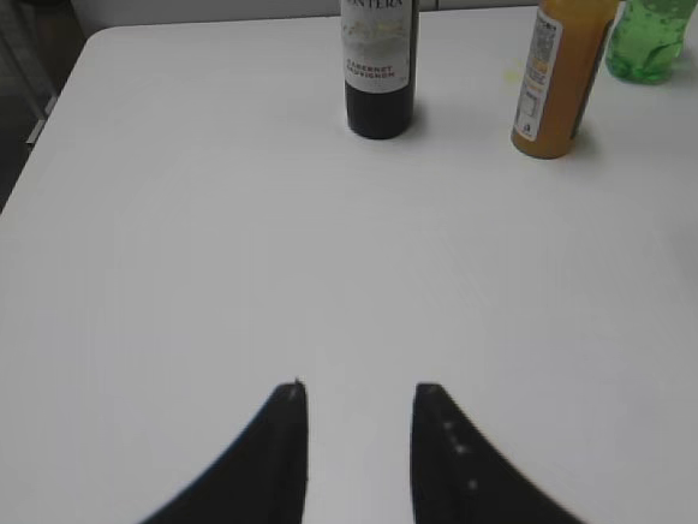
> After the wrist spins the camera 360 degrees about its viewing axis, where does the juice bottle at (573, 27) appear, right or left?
Right.
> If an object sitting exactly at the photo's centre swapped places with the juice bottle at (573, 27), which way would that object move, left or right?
Right.
